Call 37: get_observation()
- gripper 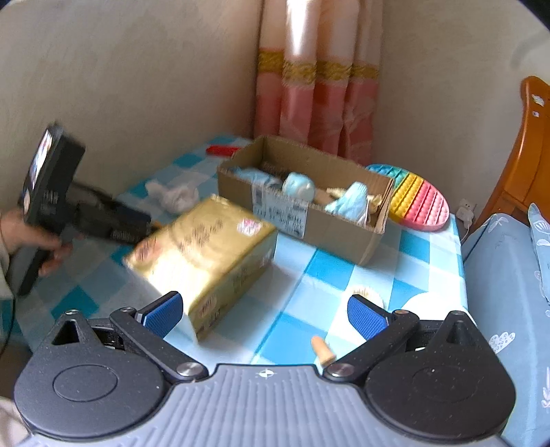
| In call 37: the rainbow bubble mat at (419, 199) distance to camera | 42 centimetres |
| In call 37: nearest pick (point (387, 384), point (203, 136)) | Point (387, 384) |
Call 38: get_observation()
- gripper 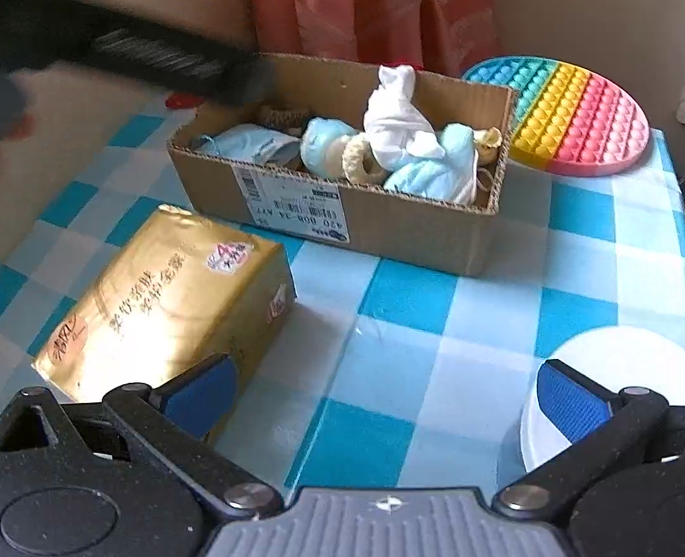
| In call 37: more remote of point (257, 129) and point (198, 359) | Point (257, 129) |
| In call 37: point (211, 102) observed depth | 50 centimetres |
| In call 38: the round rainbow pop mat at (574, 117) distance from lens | 38 centimetres |
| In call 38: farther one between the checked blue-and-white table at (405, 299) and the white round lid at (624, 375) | The checked blue-and-white table |
